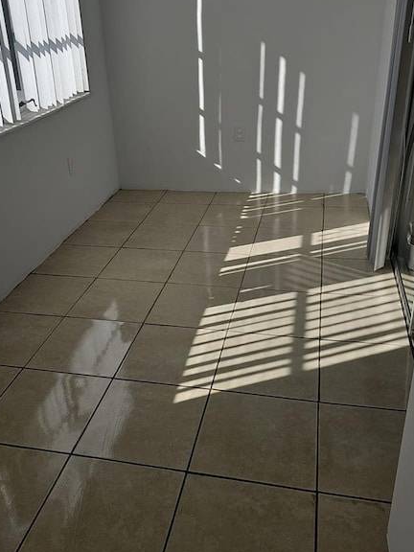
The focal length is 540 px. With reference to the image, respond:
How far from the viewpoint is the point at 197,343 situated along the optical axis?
246 cm

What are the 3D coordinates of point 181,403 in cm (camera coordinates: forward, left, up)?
(210, 10, -49)

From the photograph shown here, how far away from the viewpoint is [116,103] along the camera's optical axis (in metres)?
4.13

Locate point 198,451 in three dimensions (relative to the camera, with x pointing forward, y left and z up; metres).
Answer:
(1.87, 0.03, -0.60)

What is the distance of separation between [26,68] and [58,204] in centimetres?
85

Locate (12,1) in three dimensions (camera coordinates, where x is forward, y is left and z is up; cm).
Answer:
(275, 102, 144)

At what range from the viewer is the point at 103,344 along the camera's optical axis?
96.9 inches

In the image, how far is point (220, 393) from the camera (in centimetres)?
215

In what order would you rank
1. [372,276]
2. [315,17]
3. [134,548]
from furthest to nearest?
[315,17], [372,276], [134,548]

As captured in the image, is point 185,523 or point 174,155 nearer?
point 185,523

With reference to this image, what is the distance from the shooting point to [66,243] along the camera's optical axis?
347cm

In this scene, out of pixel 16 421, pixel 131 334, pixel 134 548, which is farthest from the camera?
pixel 131 334

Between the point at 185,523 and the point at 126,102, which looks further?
the point at 126,102

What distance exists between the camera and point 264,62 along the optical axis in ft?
12.5

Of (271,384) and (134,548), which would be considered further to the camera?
(271,384)

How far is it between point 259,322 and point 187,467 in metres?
0.94

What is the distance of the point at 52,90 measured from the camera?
3.23 metres

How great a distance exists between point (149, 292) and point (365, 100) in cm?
215

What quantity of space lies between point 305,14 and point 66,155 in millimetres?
1861

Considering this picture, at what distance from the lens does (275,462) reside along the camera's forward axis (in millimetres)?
1828

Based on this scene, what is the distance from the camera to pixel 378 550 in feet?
5.07

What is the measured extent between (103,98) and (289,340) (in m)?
2.52

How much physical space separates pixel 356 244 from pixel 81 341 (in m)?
1.80
